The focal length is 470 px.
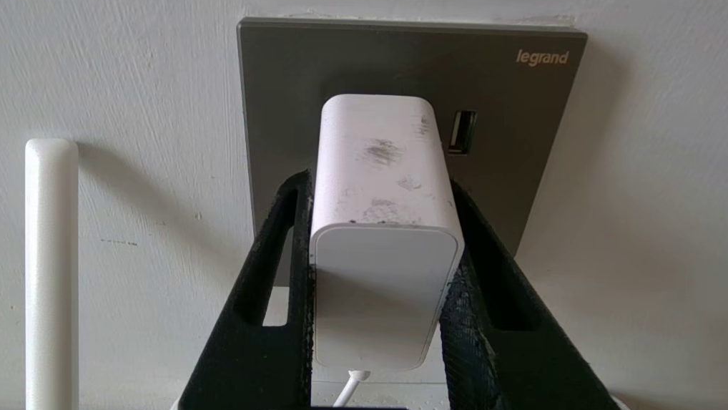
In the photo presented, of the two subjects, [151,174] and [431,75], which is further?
[151,174]

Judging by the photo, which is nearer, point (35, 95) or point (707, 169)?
point (35, 95)

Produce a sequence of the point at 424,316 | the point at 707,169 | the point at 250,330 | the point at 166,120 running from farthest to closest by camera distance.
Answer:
the point at 707,169
the point at 166,120
the point at 424,316
the point at 250,330

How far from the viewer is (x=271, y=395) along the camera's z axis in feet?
0.221

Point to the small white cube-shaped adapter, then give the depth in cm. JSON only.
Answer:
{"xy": [382, 230], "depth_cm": 9.0}

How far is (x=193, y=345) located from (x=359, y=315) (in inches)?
4.41

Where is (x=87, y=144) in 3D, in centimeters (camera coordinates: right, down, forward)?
(-8.5, -1.9, 13.7)

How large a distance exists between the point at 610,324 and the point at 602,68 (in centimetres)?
11.0

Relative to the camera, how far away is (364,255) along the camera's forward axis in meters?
0.095

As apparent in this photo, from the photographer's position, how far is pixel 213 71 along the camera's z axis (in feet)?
0.416

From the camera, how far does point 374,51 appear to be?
0.118 metres

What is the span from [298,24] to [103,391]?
18.9 cm

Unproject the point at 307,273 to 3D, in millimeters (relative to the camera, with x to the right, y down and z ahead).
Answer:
(-12, 14, 93)

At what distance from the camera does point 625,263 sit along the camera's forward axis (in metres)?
0.175

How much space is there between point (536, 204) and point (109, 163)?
0.455 ft

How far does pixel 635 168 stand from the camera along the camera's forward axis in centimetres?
15.3

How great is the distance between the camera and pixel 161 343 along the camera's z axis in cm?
18.8

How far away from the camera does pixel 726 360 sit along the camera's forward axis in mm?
211

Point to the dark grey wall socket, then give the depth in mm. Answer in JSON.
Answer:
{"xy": [515, 129], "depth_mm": 133}
